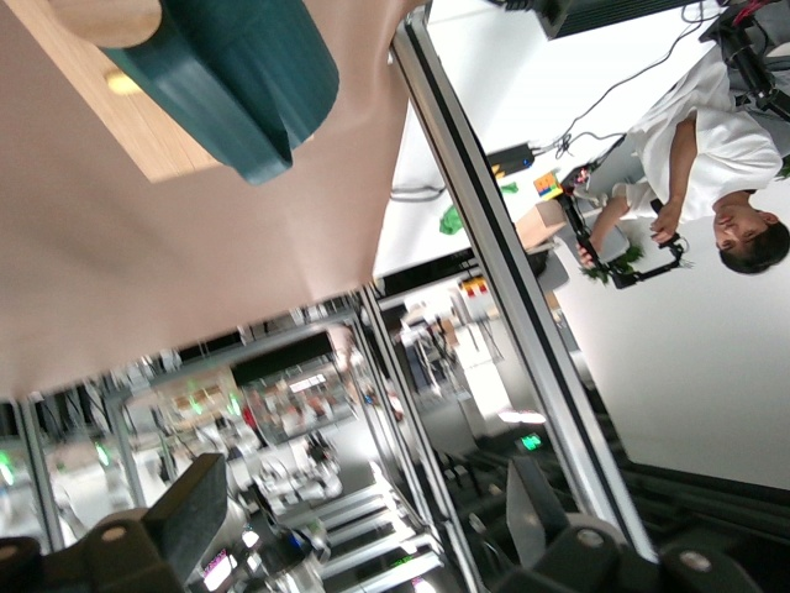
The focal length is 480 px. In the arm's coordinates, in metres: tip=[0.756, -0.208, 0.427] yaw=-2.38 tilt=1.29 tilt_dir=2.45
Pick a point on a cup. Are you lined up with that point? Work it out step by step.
Cup: at (235, 74)
Where the gripper would land if lowered straight down: (250, 171)
Gap right in the picture ≈ 0.009 m (measured in the arm's xy plane; from this camera angle, the point appears left of the landing spot)
Gap up in the picture ≈ 0.017 m
Picture right, in the arm's axes = (cos(yaw), sin(yaw)) = (cos(-2.38), sin(-2.38)) = (-0.724, -0.690)
Picture up, in the arm's axes = (-sin(yaw), cos(yaw)) = (0.690, -0.724)
Move = gap right × picture right + gap up × picture up = 0.009 × (-0.724, -0.690) + 0.017 × (0.690, -0.724) = (0.005, -0.019) m
Goal = tip + move = (0.756, -0.208) + (0.005, -0.019) = (0.761, -0.227) m
Distance to move = √(0.005² + (-0.019)²) = 0.01965 m
Lined up (within 0.02 m)? 0.01965 < 0.02, so yes
